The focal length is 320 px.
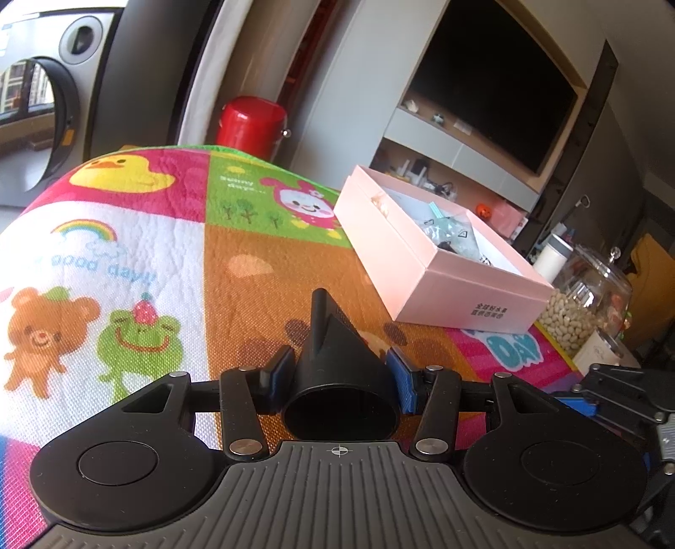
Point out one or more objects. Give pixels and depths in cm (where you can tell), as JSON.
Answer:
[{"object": "red bin", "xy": [252, 123], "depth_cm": 98.2}, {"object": "white bottle", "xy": [553, 257], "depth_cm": 59.6}, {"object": "washing machine", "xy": [38, 126]}, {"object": "pink open box", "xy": [438, 270], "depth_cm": 22.1}, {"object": "black cone-shaped funnel", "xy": [337, 362], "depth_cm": 11.7}, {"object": "colourful play mat", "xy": [126, 253], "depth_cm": 17.6}]

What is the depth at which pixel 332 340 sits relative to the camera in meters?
0.132

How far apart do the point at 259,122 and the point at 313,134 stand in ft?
2.109

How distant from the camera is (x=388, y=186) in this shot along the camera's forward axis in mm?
384

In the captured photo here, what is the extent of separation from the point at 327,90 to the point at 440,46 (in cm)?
79.3

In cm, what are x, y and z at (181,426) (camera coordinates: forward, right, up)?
(6.3, -3.8, -3.6)

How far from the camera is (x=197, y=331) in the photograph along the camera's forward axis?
15.8cm

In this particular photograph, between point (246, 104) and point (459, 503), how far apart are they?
1.246 metres

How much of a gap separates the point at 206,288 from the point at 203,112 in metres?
1.024

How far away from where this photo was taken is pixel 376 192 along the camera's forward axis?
29.9cm

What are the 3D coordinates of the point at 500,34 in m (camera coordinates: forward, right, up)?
(1.458, 1.115, 1.665)

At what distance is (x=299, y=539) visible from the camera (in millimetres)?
37

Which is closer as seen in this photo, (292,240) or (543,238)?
(292,240)

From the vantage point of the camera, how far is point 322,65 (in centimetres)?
141.7

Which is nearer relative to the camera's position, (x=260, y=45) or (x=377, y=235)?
(x=377, y=235)

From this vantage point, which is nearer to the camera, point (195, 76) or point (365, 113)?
point (195, 76)

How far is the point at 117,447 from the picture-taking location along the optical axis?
0.050 meters

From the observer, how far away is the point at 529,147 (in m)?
2.143
